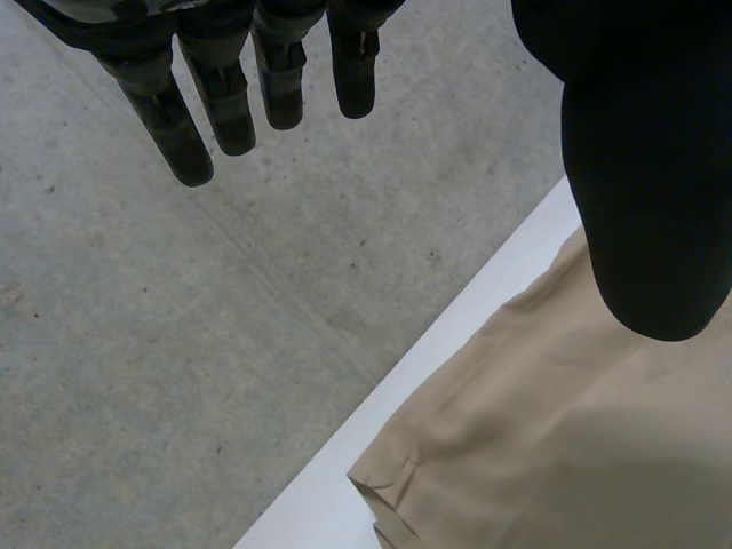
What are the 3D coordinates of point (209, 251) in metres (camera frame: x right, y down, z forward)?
(-0.216, -0.038, 0.617)

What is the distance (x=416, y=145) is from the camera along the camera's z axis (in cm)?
75.3

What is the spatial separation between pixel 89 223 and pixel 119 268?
0.225 ft

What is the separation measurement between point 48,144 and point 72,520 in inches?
18.23

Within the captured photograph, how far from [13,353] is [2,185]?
8.17 inches

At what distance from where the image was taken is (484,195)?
781 mm

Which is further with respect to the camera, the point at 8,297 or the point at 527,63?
the point at 527,63

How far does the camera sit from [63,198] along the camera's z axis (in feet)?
1.87

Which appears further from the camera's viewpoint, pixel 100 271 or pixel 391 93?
pixel 391 93

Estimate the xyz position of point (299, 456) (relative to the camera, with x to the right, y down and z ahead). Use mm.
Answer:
(-93, 243, 610)

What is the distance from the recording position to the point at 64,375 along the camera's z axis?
1.763ft

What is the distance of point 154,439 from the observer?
0.56 m

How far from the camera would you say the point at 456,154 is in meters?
0.78

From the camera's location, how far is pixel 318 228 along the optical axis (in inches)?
26.51

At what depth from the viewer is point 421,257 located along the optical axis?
0.72 meters

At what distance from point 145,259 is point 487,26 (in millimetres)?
740

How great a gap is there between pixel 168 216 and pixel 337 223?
238 millimetres

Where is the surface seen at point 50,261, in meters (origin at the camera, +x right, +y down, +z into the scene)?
(-0.393, -0.021, 0.553)

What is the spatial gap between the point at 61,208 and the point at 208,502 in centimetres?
41.8

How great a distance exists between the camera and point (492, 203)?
78.4cm
